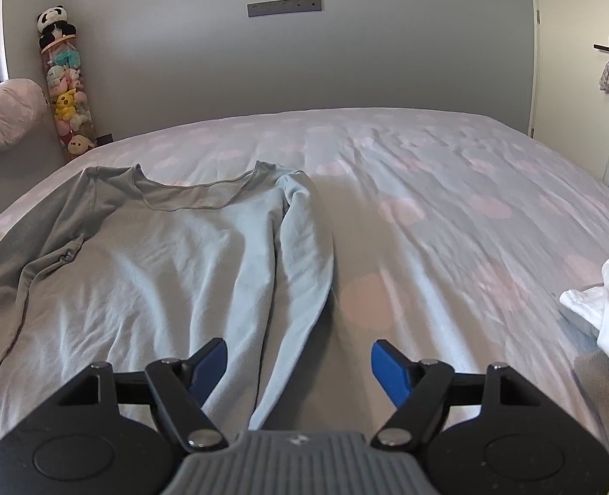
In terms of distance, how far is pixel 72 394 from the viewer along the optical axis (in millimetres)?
63

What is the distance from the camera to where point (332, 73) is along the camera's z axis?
1662 millimetres

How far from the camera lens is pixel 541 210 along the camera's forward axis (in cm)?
41.6

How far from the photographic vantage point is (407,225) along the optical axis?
0.39 metres

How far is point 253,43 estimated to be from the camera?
1.57 m

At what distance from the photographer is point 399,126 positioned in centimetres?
82.8

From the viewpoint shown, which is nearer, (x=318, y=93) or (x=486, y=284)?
(x=486, y=284)

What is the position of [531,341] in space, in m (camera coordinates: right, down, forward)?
(0.203, 0.080, 0.226)

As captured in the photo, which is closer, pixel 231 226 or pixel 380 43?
pixel 231 226

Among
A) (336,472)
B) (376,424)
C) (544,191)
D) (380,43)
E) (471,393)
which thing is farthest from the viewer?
(380,43)

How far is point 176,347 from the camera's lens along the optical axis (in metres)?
0.25

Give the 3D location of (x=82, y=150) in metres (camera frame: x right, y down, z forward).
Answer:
(-1.444, -0.659, 1.675)

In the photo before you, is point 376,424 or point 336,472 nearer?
point 336,472

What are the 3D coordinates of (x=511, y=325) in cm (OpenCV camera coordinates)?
(18.9, 6.8, 24.4)

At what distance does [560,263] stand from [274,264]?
0.35 metres

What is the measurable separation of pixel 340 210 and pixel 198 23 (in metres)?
1.76

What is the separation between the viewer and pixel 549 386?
186mm

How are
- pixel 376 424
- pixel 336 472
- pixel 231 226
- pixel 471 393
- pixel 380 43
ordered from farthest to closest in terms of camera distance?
pixel 380 43
pixel 231 226
pixel 376 424
pixel 471 393
pixel 336 472

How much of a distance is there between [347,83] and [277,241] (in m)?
1.65

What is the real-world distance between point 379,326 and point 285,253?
0.14 meters

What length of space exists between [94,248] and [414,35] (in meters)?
1.93

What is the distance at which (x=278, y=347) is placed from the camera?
24.7 cm

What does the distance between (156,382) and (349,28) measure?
77.07 inches
